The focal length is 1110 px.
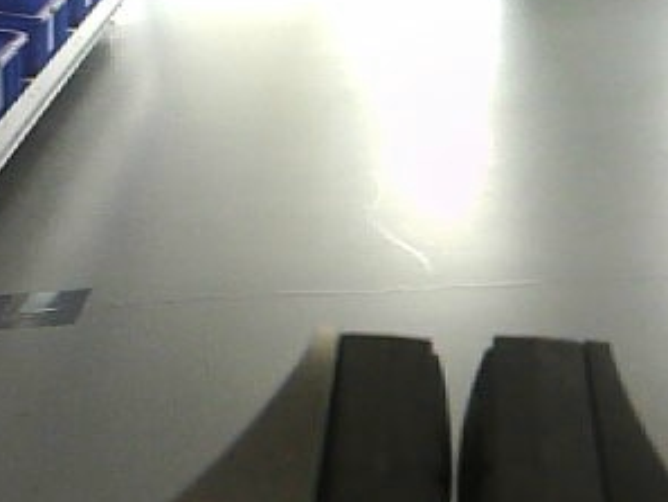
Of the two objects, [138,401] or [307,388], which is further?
[138,401]

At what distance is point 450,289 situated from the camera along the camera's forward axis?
2.072 metres

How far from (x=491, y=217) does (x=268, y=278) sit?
491 millimetres

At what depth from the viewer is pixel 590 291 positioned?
6.493ft

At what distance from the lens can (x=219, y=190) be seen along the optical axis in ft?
8.171

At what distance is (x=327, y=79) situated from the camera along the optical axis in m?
3.197

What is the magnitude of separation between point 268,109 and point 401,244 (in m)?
0.921

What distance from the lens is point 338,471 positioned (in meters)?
0.097

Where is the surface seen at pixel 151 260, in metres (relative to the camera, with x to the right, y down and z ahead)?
(-0.358, 0.016, 2.241)

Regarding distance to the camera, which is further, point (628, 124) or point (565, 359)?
point (628, 124)

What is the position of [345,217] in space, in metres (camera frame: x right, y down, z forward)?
(0.023, -0.071, 2.338)

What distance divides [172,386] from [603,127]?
1276 millimetres

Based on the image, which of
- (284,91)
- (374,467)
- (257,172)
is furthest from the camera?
(284,91)

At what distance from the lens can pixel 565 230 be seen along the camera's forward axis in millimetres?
2188

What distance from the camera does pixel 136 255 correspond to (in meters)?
2.266

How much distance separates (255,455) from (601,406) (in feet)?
0.108

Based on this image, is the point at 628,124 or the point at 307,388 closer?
the point at 307,388

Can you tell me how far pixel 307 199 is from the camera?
2436 millimetres

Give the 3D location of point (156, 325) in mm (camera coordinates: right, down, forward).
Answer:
(-316, 131, 2043)

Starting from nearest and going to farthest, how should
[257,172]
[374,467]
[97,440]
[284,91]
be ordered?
[374,467], [97,440], [257,172], [284,91]

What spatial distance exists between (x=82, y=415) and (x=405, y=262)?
66.5cm

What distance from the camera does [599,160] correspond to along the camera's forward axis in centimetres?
247.3

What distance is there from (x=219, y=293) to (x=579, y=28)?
179.6 centimetres
